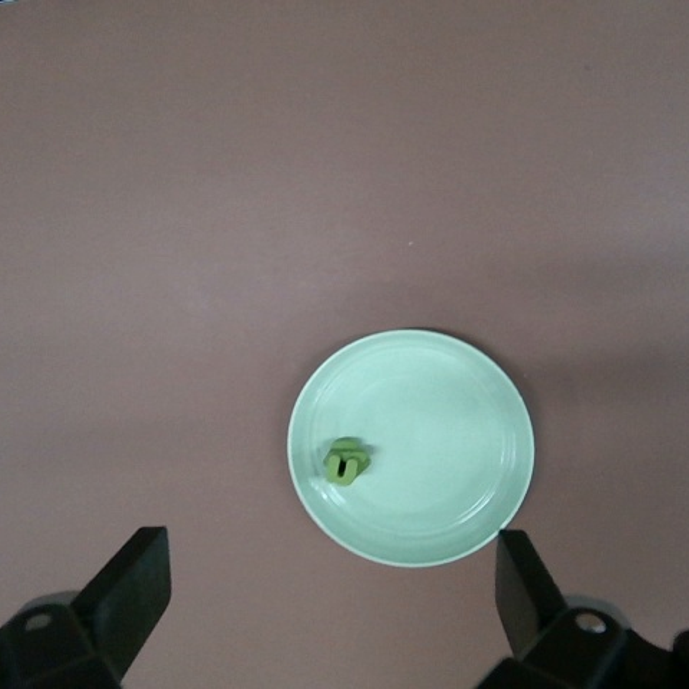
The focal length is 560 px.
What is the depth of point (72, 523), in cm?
52.1
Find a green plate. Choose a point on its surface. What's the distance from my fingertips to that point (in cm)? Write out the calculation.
Where the fingertips would meet: pixel (332, 561), depth ~ 16.4 cm
Green plate: pixel (435, 409), depth ~ 46.7 cm
Ahead = object depth - fingertip depth = 46.7 - 16.4 = 30.3 cm
Right of the fingertips ~ 6.7 cm
Down from the fingertips ~ -1.3 cm
Distance = sqrt(ahead**2 + right**2 + down**2) = sqrt(30.3**2 + 6.7**2 + (-1.3)**2) = 31.1 cm
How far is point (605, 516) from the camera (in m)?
0.467
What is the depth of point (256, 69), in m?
0.450
